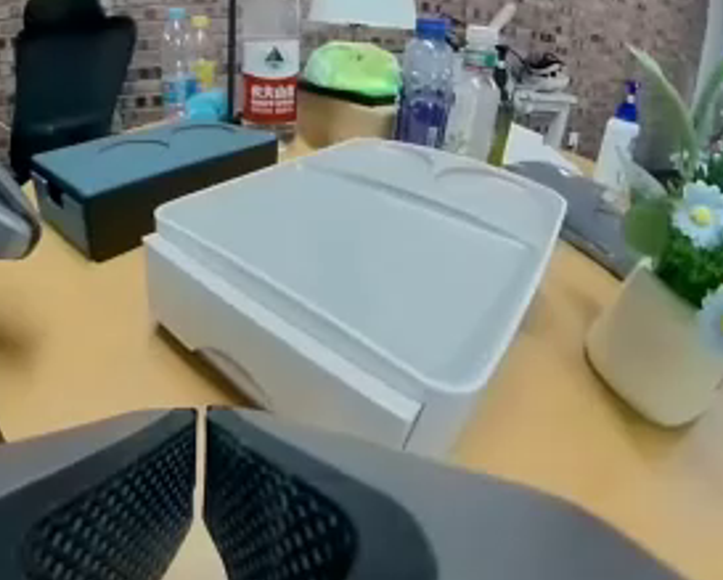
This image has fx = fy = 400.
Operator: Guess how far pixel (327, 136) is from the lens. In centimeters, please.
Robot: About 61.4 cm
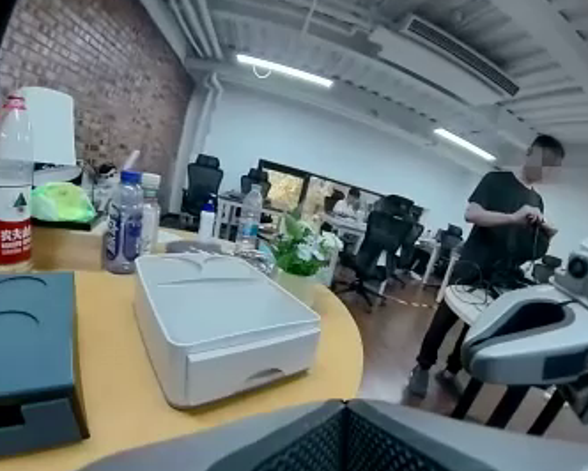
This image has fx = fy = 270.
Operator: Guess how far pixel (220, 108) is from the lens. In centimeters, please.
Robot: About 421.8 cm
